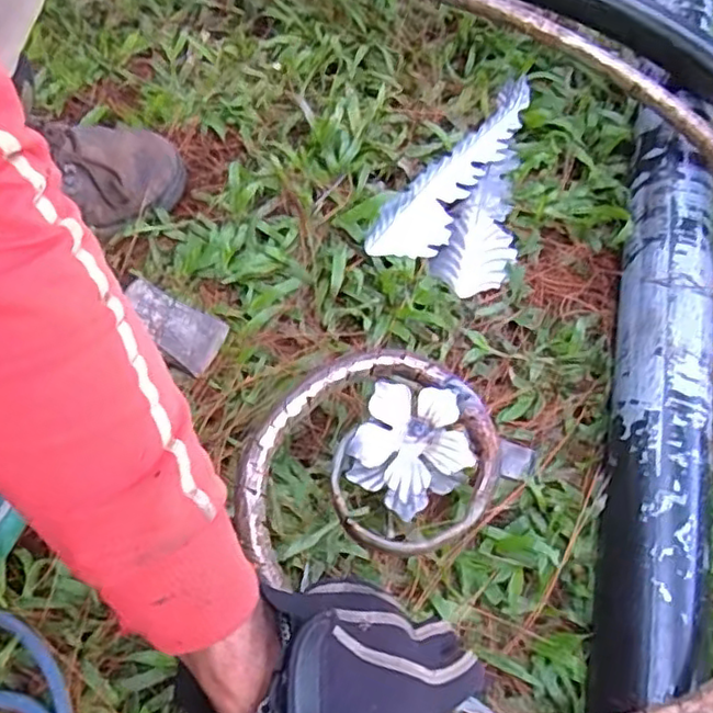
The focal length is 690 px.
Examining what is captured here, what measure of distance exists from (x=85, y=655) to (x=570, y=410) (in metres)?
0.408

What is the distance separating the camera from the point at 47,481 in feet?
0.875

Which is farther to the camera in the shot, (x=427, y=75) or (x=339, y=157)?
(x=427, y=75)

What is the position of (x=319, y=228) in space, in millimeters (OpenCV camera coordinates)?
(-35, -121, 650)

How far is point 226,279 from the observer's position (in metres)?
0.634

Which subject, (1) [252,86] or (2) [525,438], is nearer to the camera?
(2) [525,438]

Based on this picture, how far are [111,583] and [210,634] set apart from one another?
0.155ft

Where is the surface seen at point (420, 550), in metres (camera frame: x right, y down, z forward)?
(0.041, 0.123, 0.438)

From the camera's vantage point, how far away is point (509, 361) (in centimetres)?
58.7

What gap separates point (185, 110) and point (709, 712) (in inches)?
26.80

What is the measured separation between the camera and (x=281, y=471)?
545 millimetres

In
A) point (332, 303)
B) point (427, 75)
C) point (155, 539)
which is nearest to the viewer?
point (155, 539)

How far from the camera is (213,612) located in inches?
11.64

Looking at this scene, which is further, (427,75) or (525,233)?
(427,75)

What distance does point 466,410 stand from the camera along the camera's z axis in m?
0.478

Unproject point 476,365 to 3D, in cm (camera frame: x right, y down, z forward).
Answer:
(10.3, 0.8, 59.0)

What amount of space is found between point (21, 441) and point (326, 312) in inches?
14.41

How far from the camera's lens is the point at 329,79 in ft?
2.390

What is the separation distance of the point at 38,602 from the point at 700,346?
0.534m

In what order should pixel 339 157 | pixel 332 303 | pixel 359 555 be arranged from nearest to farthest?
1. pixel 359 555
2. pixel 332 303
3. pixel 339 157

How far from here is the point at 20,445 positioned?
26.3cm

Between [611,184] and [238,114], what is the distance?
381 mm

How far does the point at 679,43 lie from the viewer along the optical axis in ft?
2.108
